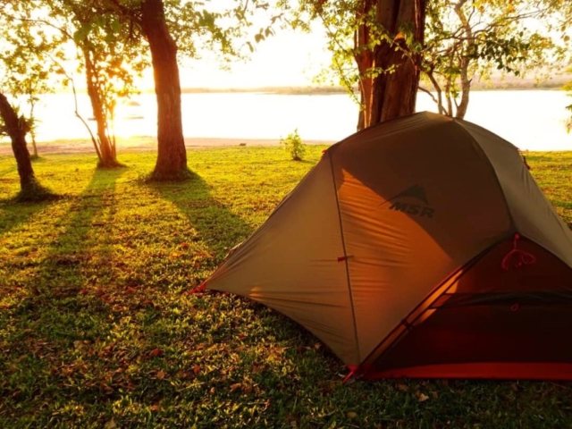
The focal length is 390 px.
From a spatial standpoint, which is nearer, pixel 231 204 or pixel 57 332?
pixel 57 332

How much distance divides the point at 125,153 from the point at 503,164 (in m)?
21.9

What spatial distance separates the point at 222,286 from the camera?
4.77m

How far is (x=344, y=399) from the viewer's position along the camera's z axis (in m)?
3.13

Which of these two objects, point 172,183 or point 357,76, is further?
point 172,183

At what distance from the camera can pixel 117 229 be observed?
739 centimetres

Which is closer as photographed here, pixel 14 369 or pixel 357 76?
pixel 14 369

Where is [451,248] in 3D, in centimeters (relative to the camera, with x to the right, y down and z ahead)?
(139, 28, 329)

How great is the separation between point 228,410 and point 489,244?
244 cm

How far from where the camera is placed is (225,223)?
7.51m

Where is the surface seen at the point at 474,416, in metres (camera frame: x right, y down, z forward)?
(1.42, 1.52, 2.96)

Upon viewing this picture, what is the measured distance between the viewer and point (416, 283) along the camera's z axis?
333cm

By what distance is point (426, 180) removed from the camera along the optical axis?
3.70 metres

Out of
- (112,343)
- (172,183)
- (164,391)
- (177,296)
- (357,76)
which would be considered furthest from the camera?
(172,183)

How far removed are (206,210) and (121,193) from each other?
331cm

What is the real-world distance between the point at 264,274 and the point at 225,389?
140 centimetres

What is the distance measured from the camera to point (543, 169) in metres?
13.3

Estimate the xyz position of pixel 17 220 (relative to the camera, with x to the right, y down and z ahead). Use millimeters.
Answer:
(-5527, 120, 8062)

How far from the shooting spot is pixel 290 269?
422 centimetres

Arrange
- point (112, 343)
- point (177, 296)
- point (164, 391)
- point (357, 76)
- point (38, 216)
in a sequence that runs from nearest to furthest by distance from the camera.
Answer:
1. point (164, 391)
2. point (112, 343)
3. point (177, 296)
4. point (357, 76)
5. point (38, 216)

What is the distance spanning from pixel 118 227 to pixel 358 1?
717 cm

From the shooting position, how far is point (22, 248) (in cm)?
644

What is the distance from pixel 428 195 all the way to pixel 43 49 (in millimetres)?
14254
